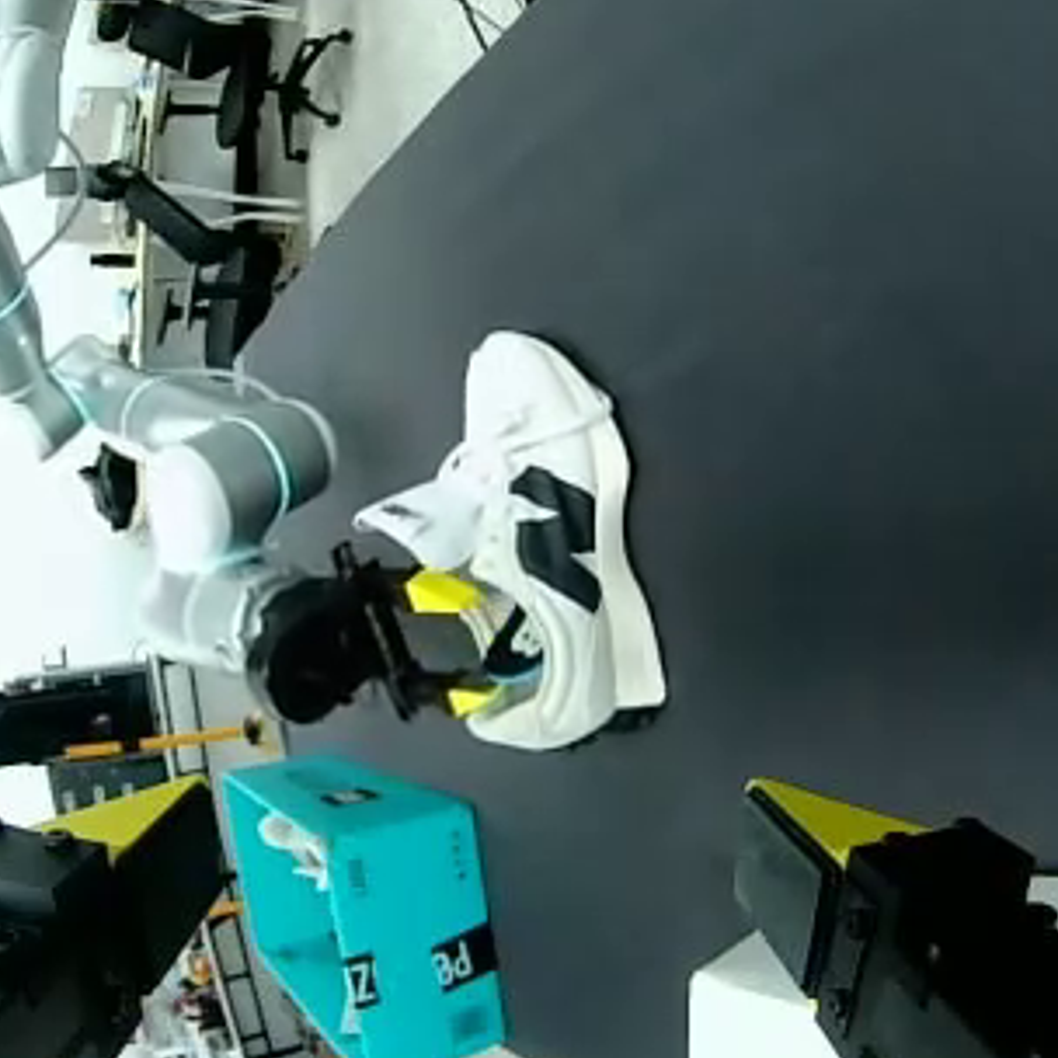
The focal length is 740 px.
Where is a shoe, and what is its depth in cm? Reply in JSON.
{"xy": [523, 513], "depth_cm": 45.7}
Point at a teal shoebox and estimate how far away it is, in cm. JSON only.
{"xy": [384, 951], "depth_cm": 58.7}
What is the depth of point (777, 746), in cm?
38.8
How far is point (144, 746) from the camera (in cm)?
242.8
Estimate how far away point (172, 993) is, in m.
2.693
